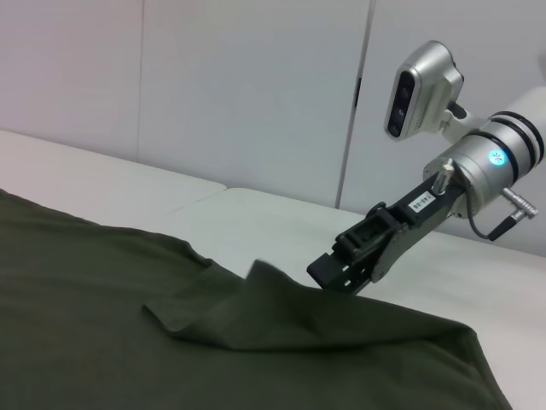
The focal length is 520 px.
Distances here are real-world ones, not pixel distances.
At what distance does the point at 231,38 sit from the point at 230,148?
0.582 ft

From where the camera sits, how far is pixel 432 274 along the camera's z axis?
2.037 ft

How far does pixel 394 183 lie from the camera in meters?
0.806

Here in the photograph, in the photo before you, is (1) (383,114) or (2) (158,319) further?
(1) (383,114)

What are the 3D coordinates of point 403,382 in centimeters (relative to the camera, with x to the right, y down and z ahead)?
(10.0, 12.7, 38.3)

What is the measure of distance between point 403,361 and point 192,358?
162 mm

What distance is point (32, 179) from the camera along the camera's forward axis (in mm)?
767

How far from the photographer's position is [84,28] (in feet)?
3.076

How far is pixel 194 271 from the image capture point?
1.712 ft

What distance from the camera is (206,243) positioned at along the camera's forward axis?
618 millimetres

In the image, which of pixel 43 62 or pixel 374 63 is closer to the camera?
pixel 374 63

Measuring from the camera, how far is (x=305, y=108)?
82.8 cm

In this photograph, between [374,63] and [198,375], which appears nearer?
[198,375]

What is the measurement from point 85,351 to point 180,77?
61.2 cm

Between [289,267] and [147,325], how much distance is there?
20.2 cm

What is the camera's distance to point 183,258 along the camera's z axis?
21.50 inches

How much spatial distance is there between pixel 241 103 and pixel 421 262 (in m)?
0.398

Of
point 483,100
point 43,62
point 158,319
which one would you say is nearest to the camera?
point 158,319

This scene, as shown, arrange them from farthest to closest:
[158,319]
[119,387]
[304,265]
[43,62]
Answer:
[43,62] > [304,265] > [158,319] > [119,387]

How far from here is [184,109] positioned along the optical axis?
90.7 centimetres

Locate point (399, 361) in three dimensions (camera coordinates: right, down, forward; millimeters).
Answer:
(102, 119, 406)

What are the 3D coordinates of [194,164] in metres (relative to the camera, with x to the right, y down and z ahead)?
(-0.131, -0.079, 0.926)

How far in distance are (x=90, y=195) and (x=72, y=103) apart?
328 mm
